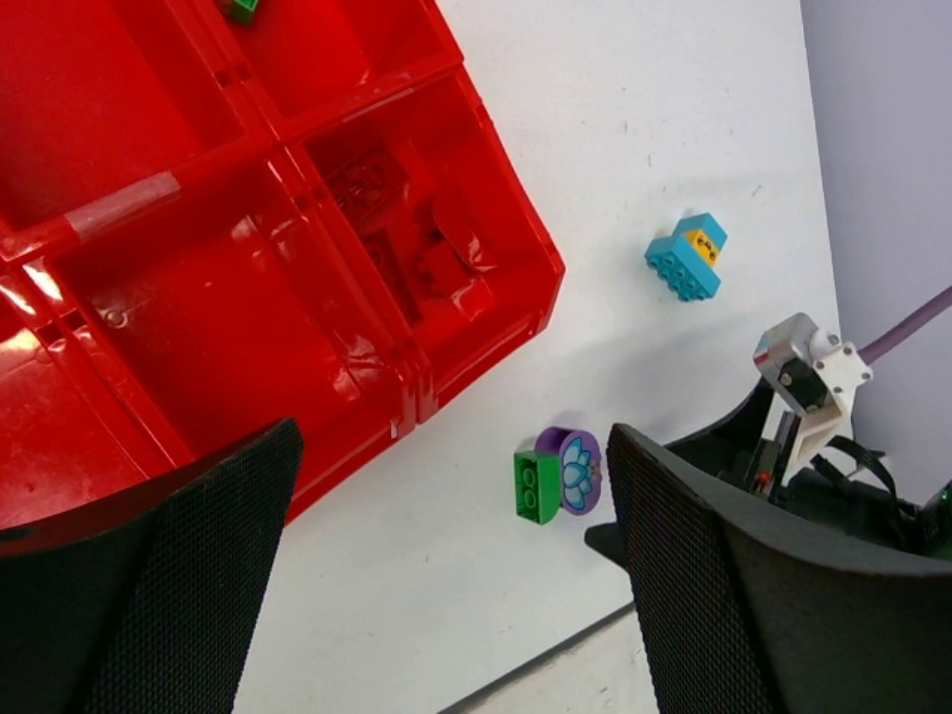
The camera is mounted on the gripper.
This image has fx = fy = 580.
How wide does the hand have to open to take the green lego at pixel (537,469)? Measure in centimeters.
Around 3.4 cm across.

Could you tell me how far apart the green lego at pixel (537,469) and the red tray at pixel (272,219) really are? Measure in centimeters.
About 24.3 cm.

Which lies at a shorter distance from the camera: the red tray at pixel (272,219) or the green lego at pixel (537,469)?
That would be the red tray.

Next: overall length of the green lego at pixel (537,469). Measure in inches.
About 2.0 in, I think.

